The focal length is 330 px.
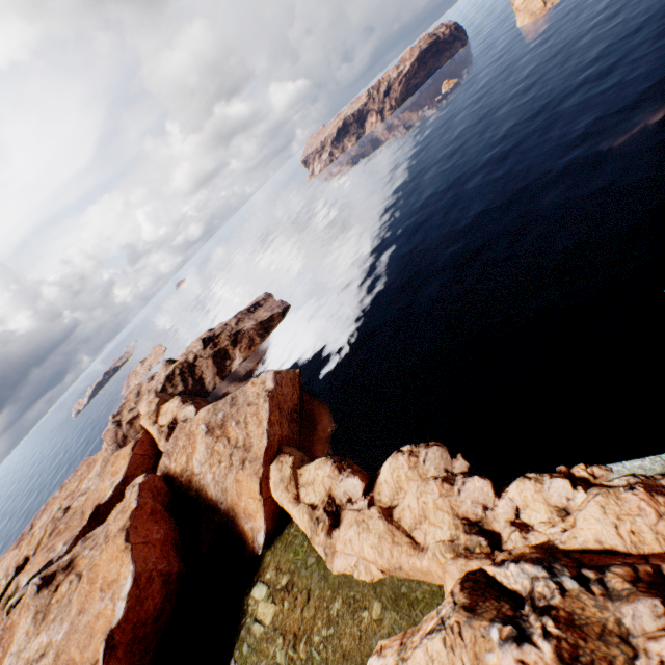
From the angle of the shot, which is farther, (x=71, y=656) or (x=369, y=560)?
(x=71, y=656)

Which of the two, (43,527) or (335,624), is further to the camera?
(43,527)

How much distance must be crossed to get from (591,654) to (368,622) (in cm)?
1566

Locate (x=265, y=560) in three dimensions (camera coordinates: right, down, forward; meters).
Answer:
(-6.89, 23.45, 34.19)

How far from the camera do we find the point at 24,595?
45.3 m

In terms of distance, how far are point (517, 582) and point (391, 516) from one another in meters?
11.8

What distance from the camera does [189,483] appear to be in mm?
50344

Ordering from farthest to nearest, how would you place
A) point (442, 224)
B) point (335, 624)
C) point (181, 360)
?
point (181, 360) > point (442, 224) > point (335, 624)

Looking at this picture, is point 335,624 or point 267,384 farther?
point 267,384

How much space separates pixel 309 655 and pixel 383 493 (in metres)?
12.9

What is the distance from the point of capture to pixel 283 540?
3497 cm

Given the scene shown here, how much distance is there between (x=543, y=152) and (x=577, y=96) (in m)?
15.8

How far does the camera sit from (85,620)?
32156mm

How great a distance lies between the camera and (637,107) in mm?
45500

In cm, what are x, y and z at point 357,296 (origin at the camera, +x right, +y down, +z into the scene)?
(482, -678, 6291)

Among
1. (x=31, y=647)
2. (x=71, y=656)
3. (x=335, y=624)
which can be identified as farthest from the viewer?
(x=31, y=647)

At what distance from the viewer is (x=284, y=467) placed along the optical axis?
1484 inches

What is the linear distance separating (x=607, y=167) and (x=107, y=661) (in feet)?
238

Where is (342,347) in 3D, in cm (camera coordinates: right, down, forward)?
(163, 249, 5488)

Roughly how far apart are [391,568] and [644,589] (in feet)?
50.6

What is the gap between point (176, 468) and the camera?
175 ft

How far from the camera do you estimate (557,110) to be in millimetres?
59281

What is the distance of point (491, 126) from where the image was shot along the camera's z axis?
73.8m
